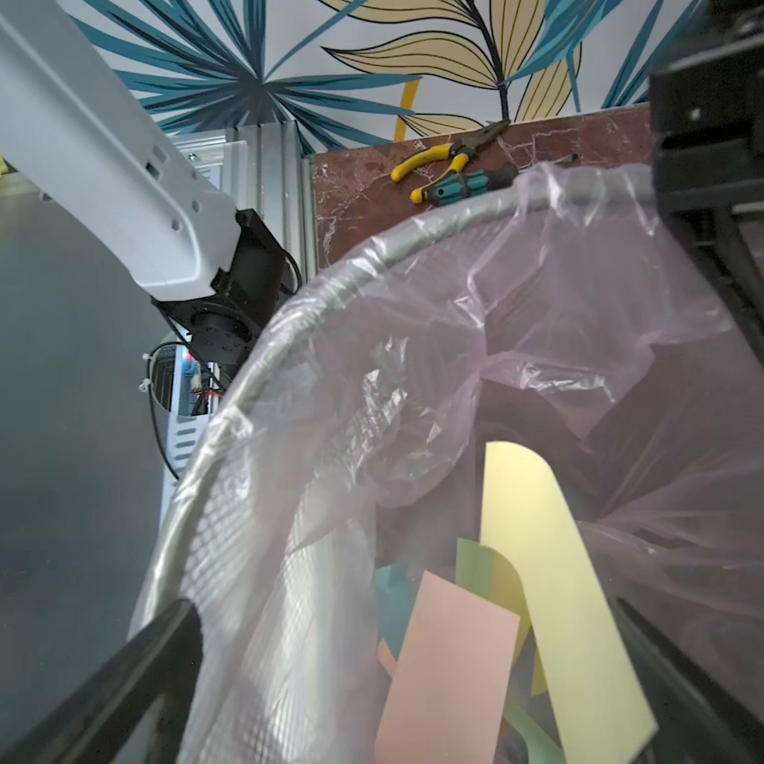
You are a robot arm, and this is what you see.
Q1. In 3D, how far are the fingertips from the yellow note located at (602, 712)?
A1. 1.7 inches

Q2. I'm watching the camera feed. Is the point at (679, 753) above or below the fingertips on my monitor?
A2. below

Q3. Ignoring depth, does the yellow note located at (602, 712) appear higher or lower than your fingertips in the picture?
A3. lower

